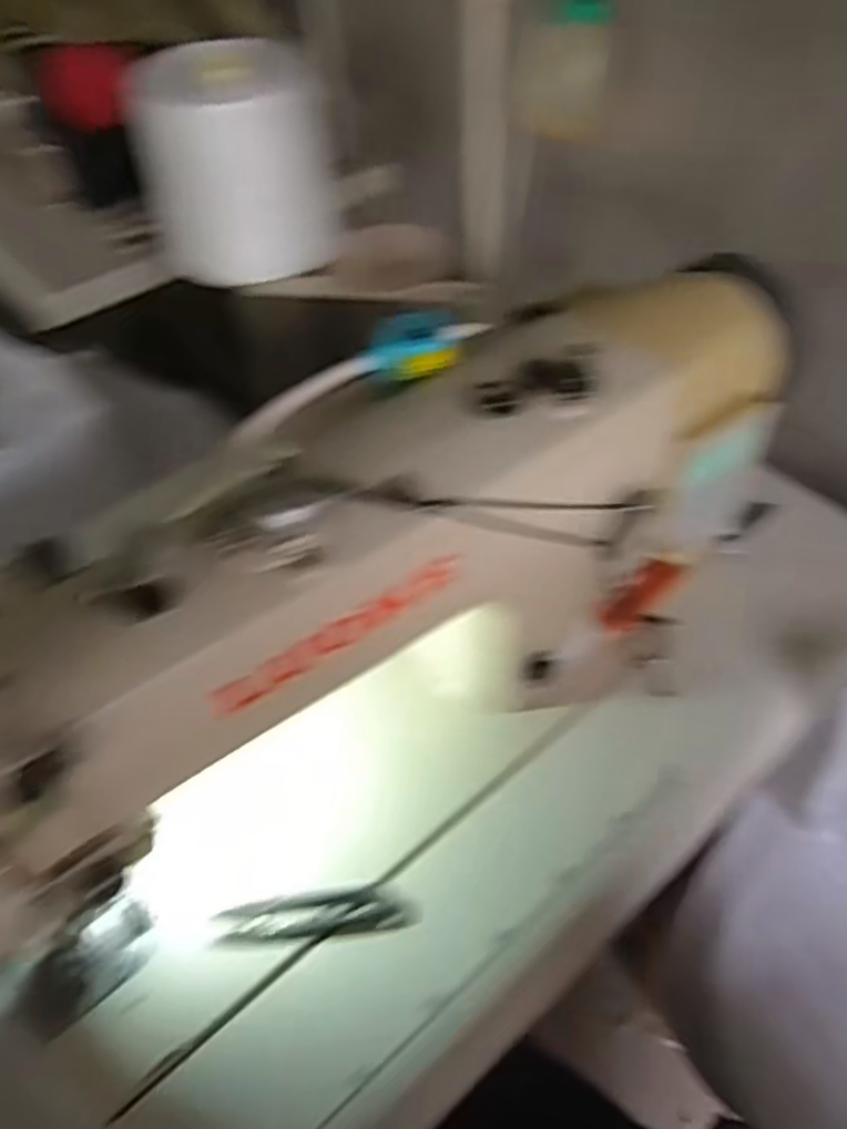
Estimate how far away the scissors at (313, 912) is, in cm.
46.0
